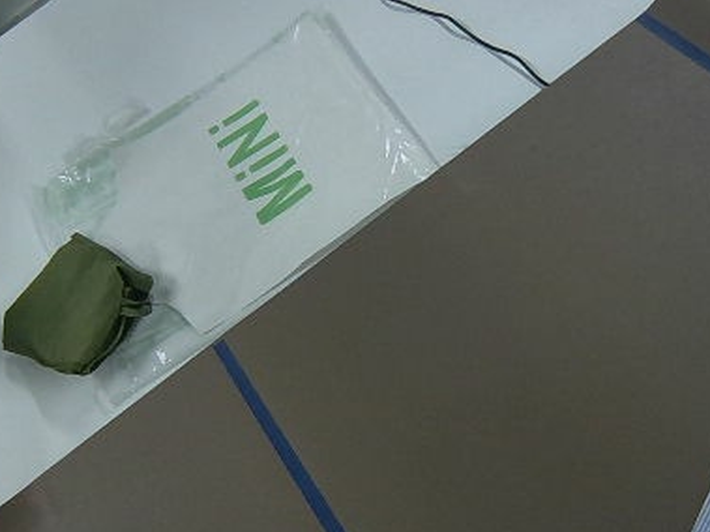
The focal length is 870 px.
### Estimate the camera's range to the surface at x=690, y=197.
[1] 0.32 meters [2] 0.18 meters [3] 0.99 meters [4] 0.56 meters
[4] 0.56 meters

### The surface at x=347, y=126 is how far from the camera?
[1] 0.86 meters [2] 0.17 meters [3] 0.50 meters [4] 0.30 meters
[1] 0.86 meters

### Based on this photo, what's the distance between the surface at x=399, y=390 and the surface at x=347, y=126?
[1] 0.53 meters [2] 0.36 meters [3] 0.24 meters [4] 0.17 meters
[2] 0.36 meters

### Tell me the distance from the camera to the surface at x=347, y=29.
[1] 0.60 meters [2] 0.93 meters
[2] 0.93 meters

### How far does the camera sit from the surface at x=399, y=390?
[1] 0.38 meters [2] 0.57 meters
[2] 0.57 meters

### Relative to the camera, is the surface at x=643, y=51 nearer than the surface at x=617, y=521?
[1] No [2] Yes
[1] No

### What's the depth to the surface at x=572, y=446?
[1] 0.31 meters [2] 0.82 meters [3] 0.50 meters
[3] 0.50 meters

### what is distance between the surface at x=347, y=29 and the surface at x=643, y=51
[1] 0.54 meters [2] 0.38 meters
[2] 0.38 meters

